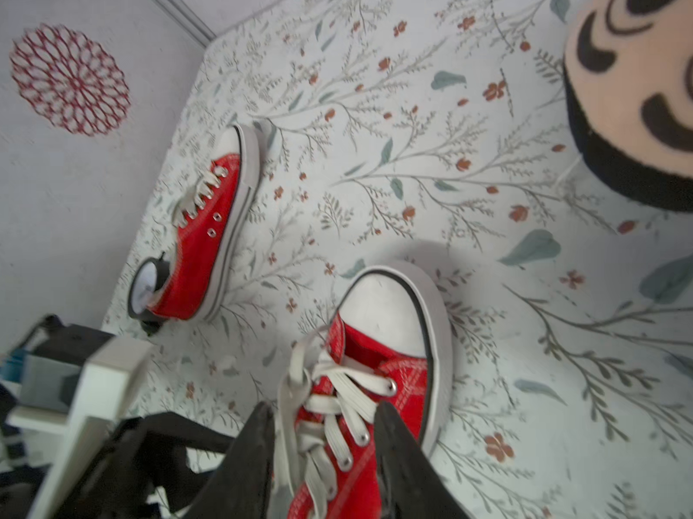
Query: Need to know if the spot at 615,495 is further from the camera than the spot at 438,277.
Result: no
Query: Straight-line distance, the spot at 215,385 to the spot at 615,495?
Result: about 13.0 in
Query: Which is the more faraway one, the spot at 215,385 or the spot at 220,128?
Result: the spot at 220,128
